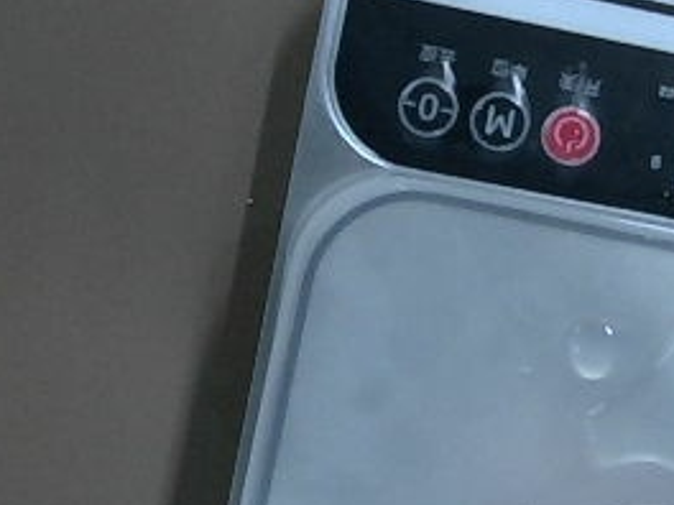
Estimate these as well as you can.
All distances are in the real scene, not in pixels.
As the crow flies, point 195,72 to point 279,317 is 6.3 cm.
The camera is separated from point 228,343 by 25.5 cm.
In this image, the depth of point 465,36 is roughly 23.1 cm.
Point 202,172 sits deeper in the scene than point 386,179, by 3.6 cm.
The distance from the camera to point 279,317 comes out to 21.9 cm.
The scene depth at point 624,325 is 21.8 cm.
